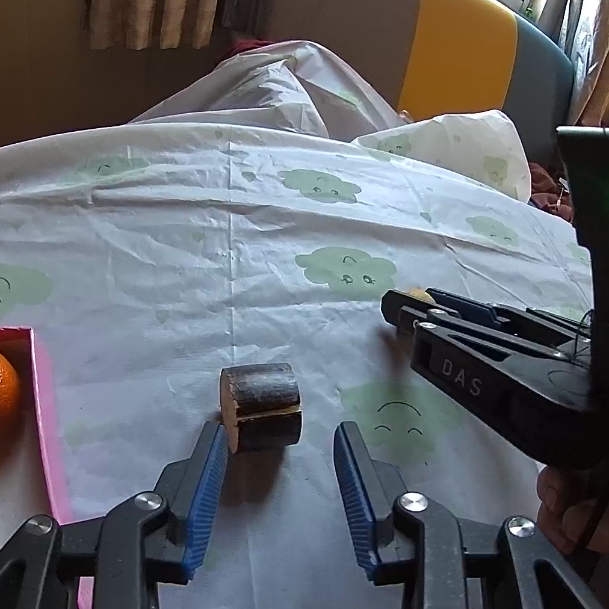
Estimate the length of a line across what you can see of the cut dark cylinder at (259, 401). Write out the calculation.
True span ≈ 3.2 cm
Edges: (256, 365), (265, 448)
Span in the image = sqrt((265 - 256)^2 + (448 - 365)^2) = 83 px
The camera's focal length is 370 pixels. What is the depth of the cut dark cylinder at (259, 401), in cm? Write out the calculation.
Distance from the camera = focal length * true span / span in the image = 370 * 3.2 / 83 = 14.3 cm
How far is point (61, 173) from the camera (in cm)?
22.2
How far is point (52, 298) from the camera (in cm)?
17.1
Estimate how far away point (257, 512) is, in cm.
13.6
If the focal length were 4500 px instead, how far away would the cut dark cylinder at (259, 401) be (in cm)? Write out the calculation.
Distance from the camera = focal length * true span / span in the image = 4500 * 3.2 / 83 = 173.5 cm
